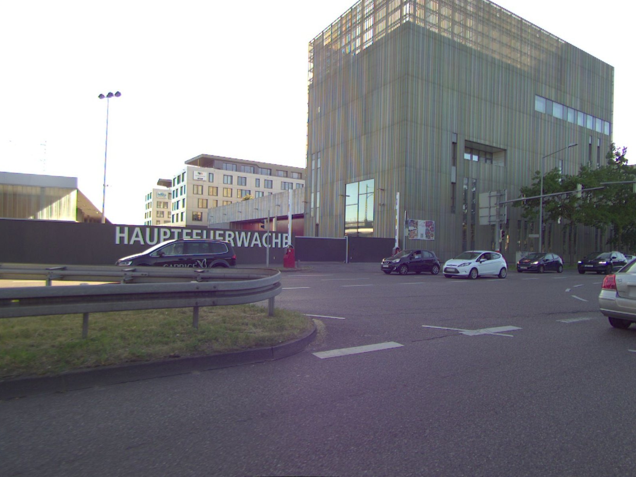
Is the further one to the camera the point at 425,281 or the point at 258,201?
the point at 258,201

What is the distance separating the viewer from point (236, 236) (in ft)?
90.6

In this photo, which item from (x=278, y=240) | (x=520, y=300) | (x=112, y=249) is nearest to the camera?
(x=520, y=300)

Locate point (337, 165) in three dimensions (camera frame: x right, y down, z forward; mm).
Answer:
(2183, -7975, 45105)

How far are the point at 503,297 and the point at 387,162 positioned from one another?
28.4 metres

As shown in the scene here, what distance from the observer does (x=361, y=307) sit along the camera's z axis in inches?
344

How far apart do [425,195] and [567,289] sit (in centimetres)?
2505

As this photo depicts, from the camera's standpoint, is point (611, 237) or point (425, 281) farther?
point (611, 237)

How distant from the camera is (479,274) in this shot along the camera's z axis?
21020 millimetres

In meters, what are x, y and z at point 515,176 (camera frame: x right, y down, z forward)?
(22.63, -6.79, 46.24)

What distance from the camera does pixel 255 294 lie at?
5.34 metres

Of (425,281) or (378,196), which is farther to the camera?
(378,196)

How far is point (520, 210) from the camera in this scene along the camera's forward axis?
39386 mm

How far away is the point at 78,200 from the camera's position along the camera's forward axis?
3219 cm

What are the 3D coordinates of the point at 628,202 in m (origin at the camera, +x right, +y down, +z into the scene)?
(34.55, -3.79, 45.53)

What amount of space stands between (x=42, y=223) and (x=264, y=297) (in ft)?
68.6

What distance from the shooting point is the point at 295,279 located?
1566 centimetres

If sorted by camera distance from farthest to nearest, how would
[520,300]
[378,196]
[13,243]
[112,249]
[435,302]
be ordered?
[378,196] → [112,249] → [13,243] → [520,300] → [435,302]

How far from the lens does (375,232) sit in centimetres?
3935

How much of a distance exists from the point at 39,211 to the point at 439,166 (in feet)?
110

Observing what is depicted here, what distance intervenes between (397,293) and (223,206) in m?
69.7

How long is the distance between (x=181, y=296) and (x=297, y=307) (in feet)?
12.7

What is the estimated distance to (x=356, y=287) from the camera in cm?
1290
